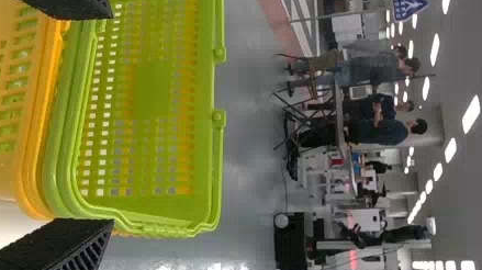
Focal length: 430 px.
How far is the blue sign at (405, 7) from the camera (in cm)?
579.8
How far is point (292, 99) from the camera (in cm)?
600.9
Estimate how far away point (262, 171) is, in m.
4.29
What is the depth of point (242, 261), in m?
3.40
